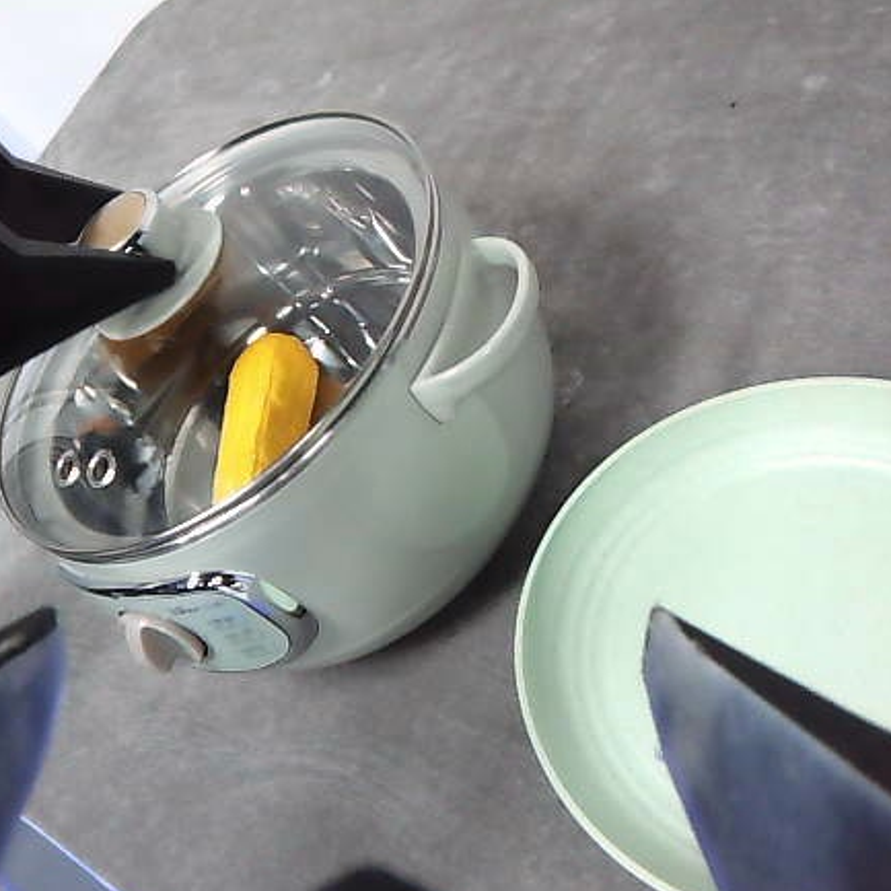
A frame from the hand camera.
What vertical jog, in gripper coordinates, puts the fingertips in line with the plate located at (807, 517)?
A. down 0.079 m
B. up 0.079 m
A. down 0.079 m

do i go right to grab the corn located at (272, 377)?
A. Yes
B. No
B. No

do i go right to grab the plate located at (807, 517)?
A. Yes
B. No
A. Yes

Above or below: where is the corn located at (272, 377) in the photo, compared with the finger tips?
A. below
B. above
B. above

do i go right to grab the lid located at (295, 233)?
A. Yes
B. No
B. No

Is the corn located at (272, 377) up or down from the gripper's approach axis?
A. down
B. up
A. down

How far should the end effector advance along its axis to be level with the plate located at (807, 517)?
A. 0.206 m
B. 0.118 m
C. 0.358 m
A. 0.206 m

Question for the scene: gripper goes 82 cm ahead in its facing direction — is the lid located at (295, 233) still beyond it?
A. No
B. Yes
A. No

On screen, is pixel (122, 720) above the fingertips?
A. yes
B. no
B. no

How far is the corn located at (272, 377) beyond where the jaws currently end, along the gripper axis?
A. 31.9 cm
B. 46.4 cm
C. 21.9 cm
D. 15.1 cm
A. 31.9 cm

